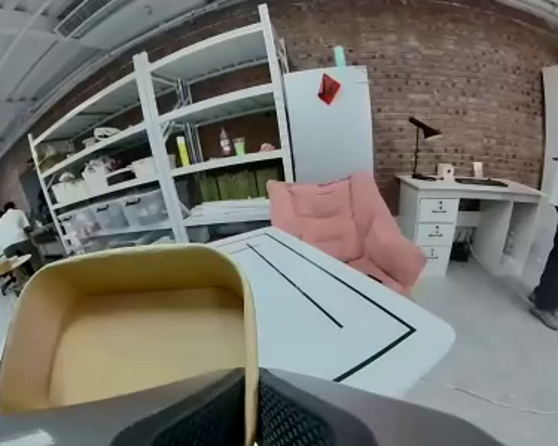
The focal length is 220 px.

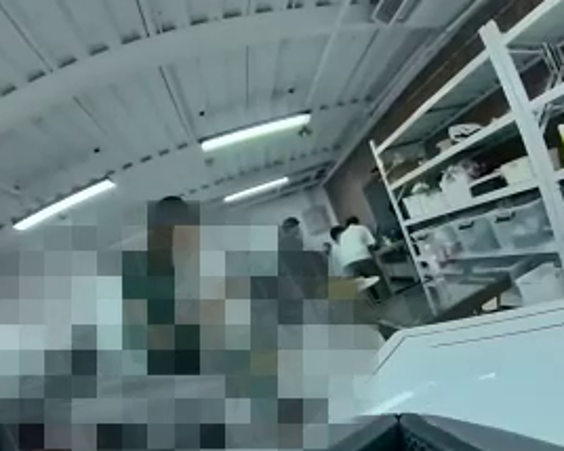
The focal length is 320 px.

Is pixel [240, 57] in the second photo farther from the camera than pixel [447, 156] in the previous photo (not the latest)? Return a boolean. True
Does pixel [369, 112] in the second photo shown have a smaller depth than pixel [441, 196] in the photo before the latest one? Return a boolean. False
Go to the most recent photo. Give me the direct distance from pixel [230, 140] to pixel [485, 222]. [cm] About 272cm
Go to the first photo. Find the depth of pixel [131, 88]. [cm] About 166cm
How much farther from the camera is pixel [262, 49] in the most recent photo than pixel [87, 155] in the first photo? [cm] 105cm
